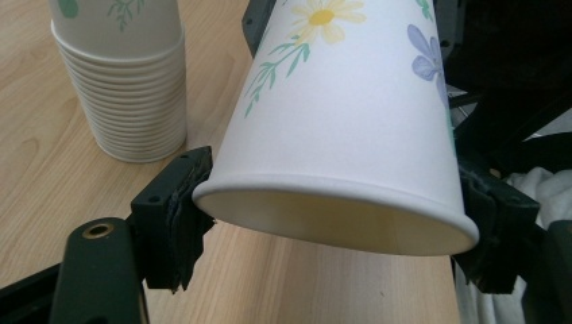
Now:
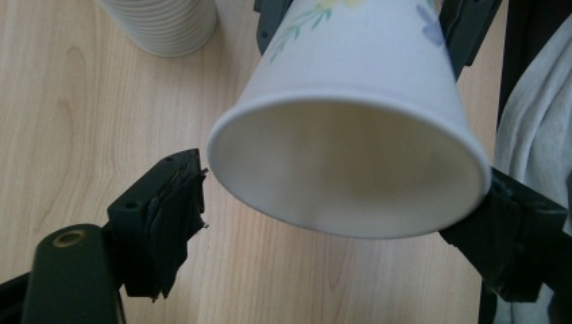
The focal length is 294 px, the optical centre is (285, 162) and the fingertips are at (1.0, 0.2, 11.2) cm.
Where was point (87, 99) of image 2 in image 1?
[14, 185]
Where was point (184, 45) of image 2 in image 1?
[145, 151]
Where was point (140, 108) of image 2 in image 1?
[75, 202]
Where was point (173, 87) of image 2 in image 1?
[120, 188]
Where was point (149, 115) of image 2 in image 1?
[80, 210]
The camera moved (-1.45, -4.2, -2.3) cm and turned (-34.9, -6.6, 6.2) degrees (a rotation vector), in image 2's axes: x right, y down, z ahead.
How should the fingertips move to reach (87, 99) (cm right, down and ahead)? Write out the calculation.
Same point in image 1: (14, 185)
Lens distortion: small
Corrected for the turn = (14, 185) rotated by (34.9, 6.6, -6.2) degrees = (39, 28)
Parallax in y = 28 - 99 = -71 px
Pixels from centre = 28 - 162 = -134 px
Depth = (focal length × move down - pixels from centre × move ahead) / parallax = (294 × (-4.2) - (-134) × (-2.3)) / (-71) = (-1234.8 - 308.2) / (-71) = -1543 / (-71) = 21.7 cm
Right of the camera ≈ -14.8 cm
Down from the camera ≈ -4.7 cm
From the fingertips = (right, down, depth) - fingertips = (-14.8, -4.7, 21.7) - (1.0, 0.2, 11.2) = (-15.8, -4.9, 10.5) cm
Is that point where the fingertips would close? no
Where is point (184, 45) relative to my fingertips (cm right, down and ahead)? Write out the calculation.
Same point in image 1: (145, 151)
Lens distortion: small
Corrected for the turn = (145, 151) rotated by (34.9, 6.6, -6.2) degrees = (148, -34)
Parallax in y = -34 - 45 = -79 px
Pixels from centre = -34 - 162 = -196 px
Depth = (focal length × move down - pixels from centre × move ahead) / parallax = (294 × (-4.2) - (-196) × (-2.3)) / (-79) = (-1234.8 - 450.8) / (-79) = -1685.6 / (-79) = 21.3 cm
Right of the camera = (x - centre x) × depth / focal length = (184 - 285) × 21.3 / 294 = -7.3 cm
Down from the camera = (y - centre y) × depth / focal length = (45 - 162) × 21.3 / 294 = -8.5 cm
From the fingertips = (right, down, depth) - fingertips = (-7.3, -8.5, 21.3) - (1.0, 0.2, 11.2) = (-8.3, -8.7, 10.1) cm
Is that point where the fingertips would close? no
